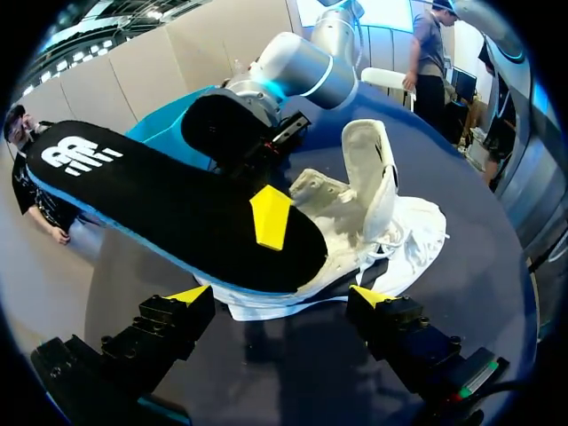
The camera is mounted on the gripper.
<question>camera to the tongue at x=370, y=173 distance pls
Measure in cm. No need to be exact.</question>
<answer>about 12 cm</answer>
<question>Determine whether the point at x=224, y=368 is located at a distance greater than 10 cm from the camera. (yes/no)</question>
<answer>yes</answer>
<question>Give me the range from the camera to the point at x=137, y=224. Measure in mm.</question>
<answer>about 64 mm</answer>
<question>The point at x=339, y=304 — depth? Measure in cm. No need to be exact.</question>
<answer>about 19 cm</answer>
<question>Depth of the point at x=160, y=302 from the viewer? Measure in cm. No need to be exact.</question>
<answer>about 6 cm</answer>
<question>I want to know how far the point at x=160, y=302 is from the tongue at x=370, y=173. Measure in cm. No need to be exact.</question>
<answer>about 15 cm</answer>
